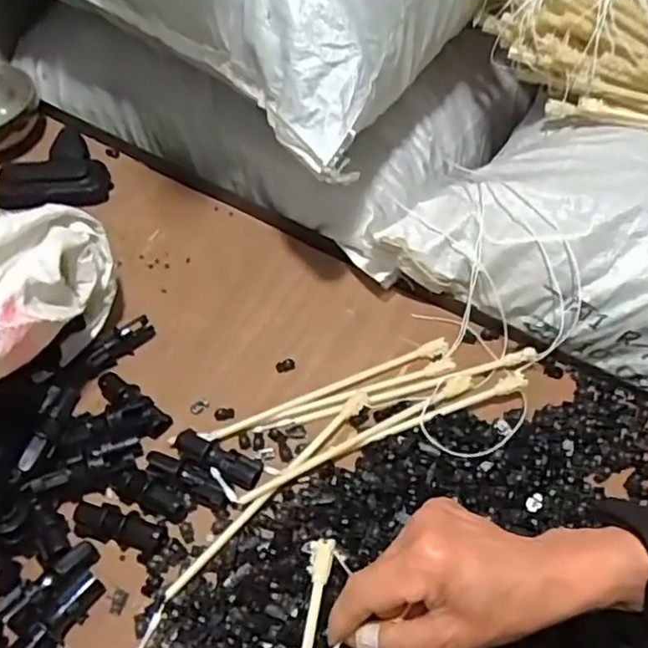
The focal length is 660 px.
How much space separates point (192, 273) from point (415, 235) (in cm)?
21.1

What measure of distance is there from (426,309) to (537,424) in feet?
0.468

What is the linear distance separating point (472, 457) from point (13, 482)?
0.319 meters

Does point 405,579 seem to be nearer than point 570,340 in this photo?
Yes

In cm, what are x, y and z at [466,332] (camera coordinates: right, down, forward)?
(12.4, 0.8, 56.1)

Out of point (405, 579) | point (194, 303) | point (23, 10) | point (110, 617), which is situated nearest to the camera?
point (405, 579)

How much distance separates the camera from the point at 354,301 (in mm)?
591

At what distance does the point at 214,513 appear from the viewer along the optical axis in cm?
47.1

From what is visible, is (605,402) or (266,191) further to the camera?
(266,191)

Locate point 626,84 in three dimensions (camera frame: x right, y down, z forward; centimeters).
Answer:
(26.1, -20.5, 56.7)

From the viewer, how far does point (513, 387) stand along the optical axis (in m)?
0.503

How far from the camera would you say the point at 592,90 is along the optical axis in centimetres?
57.6

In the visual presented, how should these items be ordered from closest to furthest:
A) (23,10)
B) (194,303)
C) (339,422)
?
(339,422) < (194,303) < (23,10)

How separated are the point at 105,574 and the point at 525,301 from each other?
380mm

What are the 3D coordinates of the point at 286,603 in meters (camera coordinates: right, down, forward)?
(-0.024, 0.179, 0.413)

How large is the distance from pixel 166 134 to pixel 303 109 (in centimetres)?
28.5

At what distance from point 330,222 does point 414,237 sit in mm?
93

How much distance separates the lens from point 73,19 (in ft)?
2.588

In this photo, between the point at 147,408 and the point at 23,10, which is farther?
the point at 23,10

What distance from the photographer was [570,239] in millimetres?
523

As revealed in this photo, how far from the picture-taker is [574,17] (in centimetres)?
56.2

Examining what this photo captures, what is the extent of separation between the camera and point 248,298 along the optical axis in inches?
23.77

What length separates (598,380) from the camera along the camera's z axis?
51.8 cm
